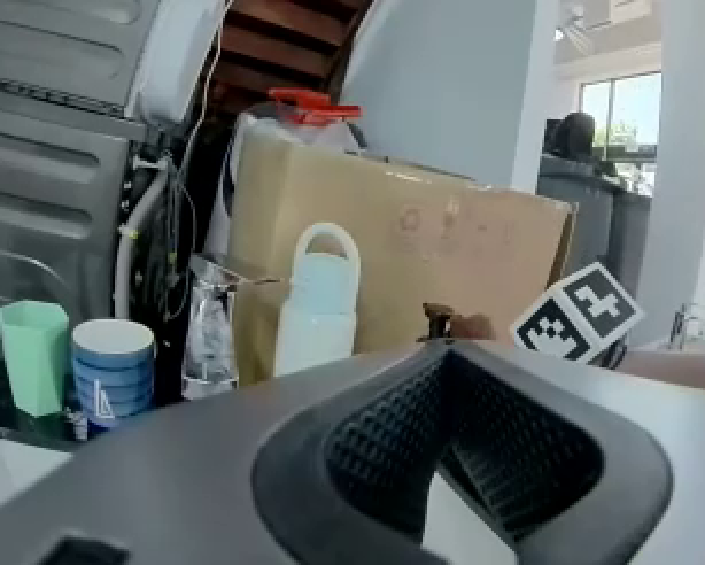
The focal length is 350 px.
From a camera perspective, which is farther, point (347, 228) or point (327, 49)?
point (327, 49)

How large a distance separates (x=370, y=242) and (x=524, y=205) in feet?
0.90

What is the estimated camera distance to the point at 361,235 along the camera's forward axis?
0.44 m

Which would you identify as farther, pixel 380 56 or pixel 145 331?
pixel 380 56

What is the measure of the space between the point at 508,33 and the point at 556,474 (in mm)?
1071

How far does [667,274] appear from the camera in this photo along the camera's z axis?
40.66 inches

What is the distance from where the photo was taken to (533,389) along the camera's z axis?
80 millimetres

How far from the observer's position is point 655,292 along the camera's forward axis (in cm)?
108.4

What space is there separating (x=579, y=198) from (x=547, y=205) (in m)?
0.65

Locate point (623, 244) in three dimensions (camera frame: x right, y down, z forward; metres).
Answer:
(1.148, -0.099, 1.205)

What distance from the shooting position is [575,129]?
0.98 meters

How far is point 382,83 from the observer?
1.58 meters

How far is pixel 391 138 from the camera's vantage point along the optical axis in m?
1.42

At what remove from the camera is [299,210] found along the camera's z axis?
1.323 feet

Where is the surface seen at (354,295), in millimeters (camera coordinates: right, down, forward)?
(2, 14, 384)

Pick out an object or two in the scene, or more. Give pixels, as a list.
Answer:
- grey ribbed appliance (86, 58)
- bright window (648, 113)

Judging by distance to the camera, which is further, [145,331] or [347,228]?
[347,228]

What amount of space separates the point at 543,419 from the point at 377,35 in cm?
221.7
